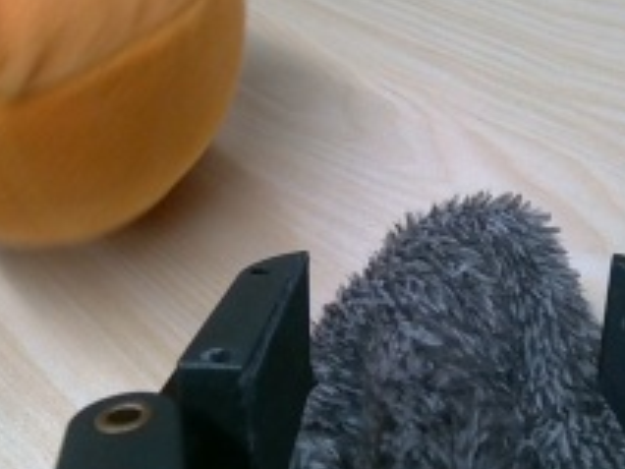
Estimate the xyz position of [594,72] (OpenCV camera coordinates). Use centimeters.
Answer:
(10.7, -6.2, 23.2)

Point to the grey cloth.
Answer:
(455, 387)

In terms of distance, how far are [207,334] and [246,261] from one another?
0.127 m

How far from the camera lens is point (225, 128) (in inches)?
9.85

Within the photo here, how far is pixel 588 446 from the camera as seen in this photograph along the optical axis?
0.097 meters

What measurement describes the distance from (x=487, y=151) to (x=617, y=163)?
43 millimetres

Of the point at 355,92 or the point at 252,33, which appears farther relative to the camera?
the point at 252,33

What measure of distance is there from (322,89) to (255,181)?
0.052 metres

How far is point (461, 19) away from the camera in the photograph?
27.0 centimetres

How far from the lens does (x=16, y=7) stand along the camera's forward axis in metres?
0.141

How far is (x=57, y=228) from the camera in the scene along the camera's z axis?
172mm

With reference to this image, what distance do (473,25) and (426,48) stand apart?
2.5 cm

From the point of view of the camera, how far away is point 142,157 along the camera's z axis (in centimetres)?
16.6

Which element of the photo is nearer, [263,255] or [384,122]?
[263,255]

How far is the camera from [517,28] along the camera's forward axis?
0.850 feet

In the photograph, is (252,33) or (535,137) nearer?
(535,137)

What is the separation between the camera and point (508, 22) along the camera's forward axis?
0.263m

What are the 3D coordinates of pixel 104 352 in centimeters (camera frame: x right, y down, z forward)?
(-5.9, 3.4, 19.2)
